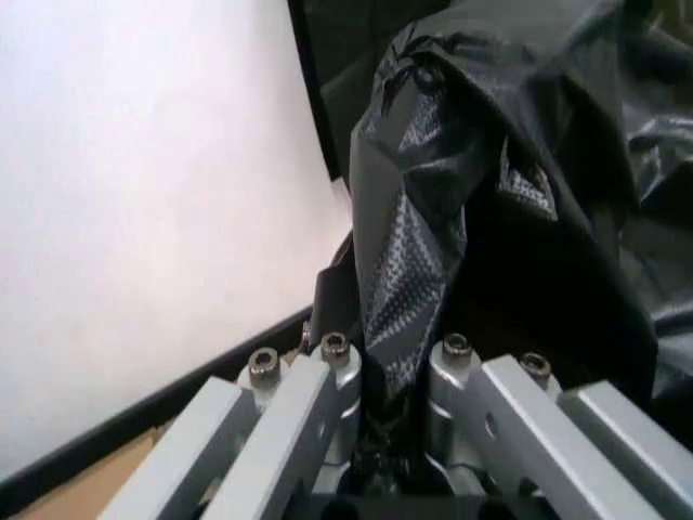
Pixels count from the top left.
Okay, point (282, 467) versus point (327, 193): which one's closer to the camera?
Answer: point (282, 467)
Okay, point (221, 259) versus point (509, 371): which one's closer to the camera?
Answer: point (509, 371)
camera to point (203, 363) distance pls
No need to be exact. Spell it out.
Answer: fifty-seven centimetres
How far is point (282, 467) away from point (509, 371)? No need to be exact. Spell it out.
Answer: five centimetres
I want to know how far point (56, 421) is from the camera. No need to be exact. Spell it out.
Answer: fifty-two centimetres
Find the distance between point (318, 250) and the camera. No need to be exact. Spell it out.
Answer: fifty-five centimetres
How far does point (318, 250) sit from point (327, 193)? No need to be exact. Spell it out.
Answer: seven centimetres
